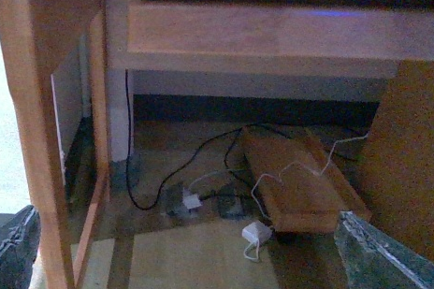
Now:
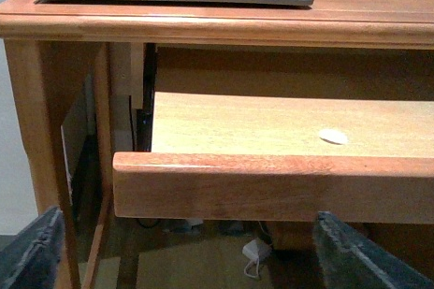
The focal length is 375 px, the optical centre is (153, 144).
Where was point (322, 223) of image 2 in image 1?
on the gripper
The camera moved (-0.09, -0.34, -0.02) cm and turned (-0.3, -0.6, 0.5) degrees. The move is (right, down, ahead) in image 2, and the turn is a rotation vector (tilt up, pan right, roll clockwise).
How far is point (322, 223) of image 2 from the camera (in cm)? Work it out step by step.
Same point in image 1: it moves with the camera, so can't triangulate
Estimated depth: about 9.7 cm
